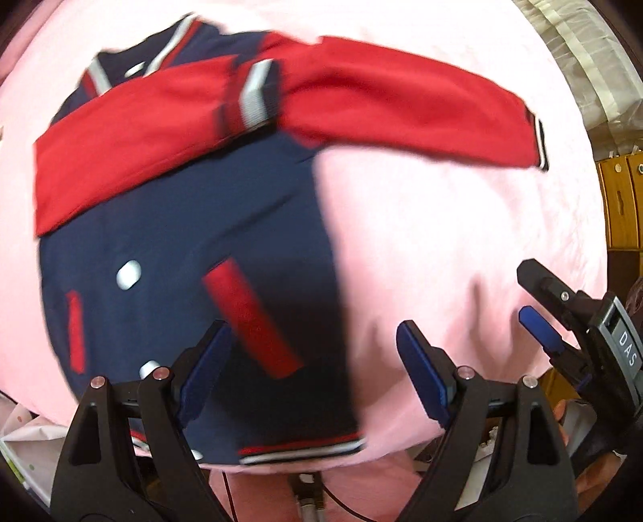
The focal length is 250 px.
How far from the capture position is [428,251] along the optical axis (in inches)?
6.22

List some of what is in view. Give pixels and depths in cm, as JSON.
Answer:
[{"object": "pink bed", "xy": [442, 241], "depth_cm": 16.0}]

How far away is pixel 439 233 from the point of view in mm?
160

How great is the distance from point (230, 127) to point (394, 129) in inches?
4.59

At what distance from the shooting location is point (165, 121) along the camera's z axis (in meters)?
0.142

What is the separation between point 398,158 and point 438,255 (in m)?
0.076

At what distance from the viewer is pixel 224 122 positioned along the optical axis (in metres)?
0.144

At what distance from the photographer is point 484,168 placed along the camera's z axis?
0.167 meters

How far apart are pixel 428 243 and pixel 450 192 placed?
0.048m

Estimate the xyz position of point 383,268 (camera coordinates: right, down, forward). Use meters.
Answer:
(0.043, 0.007, 0.156)

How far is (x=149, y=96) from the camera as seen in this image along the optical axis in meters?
0.141

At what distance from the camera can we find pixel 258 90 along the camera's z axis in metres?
0.139

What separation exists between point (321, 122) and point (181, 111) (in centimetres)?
10.8

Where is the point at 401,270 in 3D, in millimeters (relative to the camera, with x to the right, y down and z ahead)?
(55, 9, 156)

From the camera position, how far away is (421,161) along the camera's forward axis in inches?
6.60
